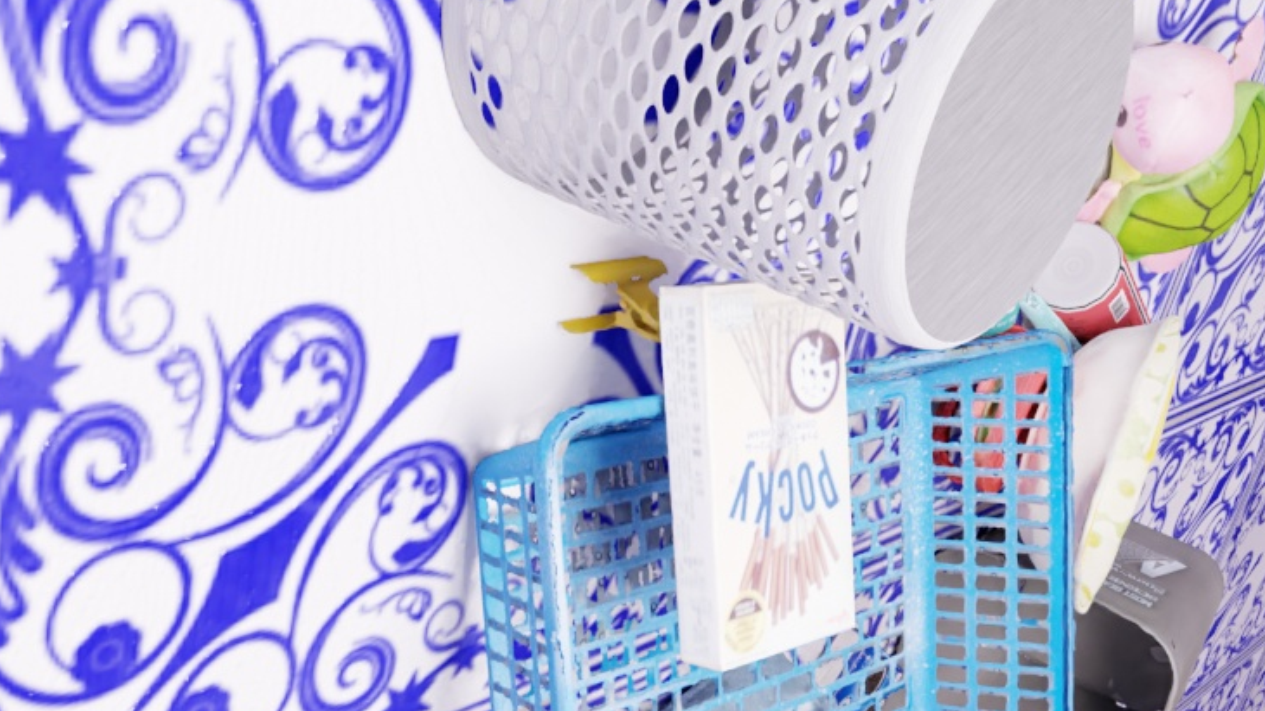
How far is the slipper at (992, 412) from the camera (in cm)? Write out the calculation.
Edge pixels: (1006, 321), (1003, 490)
Real size parallel to the image plane: about 10.5 cm
Apparent size = sqrt((1006 - 1003)^2 + (490 - 321)^2) = 169 px
Focal length: about 1590 px
Distance from the camera = focal length * real size / apparent size = 1590 * 10.5 / 169 = 98.8 cm
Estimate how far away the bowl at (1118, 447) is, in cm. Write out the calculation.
Edge pixels: (1092, 338), (1087, 610)
Real size parallel to the image plane: about 16.7 cm
Apparent size = sqrt((1092 - 1087)^2 + (610 - 338)^2) = 272 px
Distance from the camera = focal length * real size / apparent size = 1590 * 16.7 / 272 = 97.6 cm
